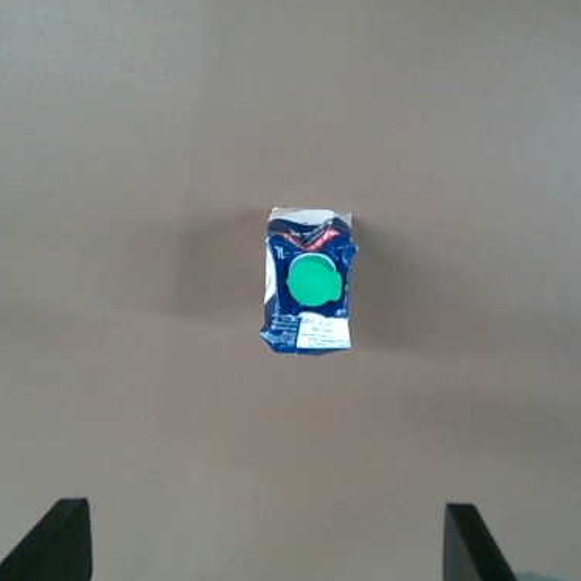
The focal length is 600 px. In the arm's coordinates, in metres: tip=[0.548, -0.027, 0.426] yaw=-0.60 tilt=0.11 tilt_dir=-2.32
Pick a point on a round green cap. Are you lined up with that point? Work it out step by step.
Round green cap: pixel (314, 281)
Going straight down, the gripper lands at: (298, 309)
Gap right in the picture ~ 0.011 m
Gap up in the picture ~ 0.018 m
Picture right, in the arm's axes = (cos(yaw), sin(yaw)) = (cos(-0.60), sin(-0.60)) = (0.825, -0.565)
Picture up, in the arm's axes = (-sin(yaw), cos(yaw)) = (0.565, 0.825)
Move = gap right * picture right + gap up * picture up = 0.011 * (0.825, -0.565) + 0.018 * (0.565, 0.825) = (0.019, 0.009) m
Target = tip + move = (0.548, -0.027) + (0.019, 0.009) = (0.567, -0.018) m
Length of the move = sqrt(0.019**2 + 0.009**2) = 0.021 m
Lined up (within 0.02 m)? 0.021 >= 0.02, so no
